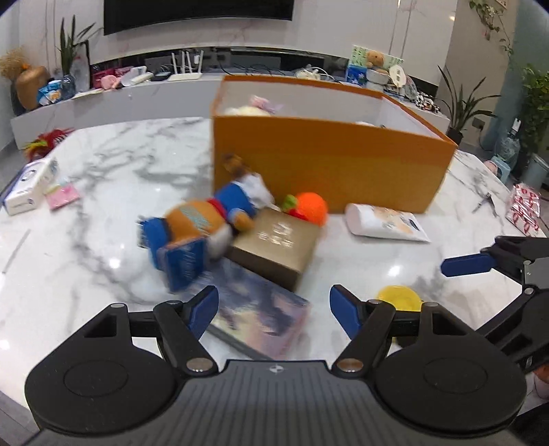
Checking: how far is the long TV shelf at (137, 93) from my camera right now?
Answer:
117.2 cm.
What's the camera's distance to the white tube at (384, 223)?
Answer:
29.1 cm.
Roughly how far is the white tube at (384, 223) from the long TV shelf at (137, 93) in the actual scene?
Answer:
151.0 cm.
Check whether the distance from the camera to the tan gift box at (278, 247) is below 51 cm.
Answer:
Yes.
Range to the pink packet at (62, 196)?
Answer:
27.8 cm.
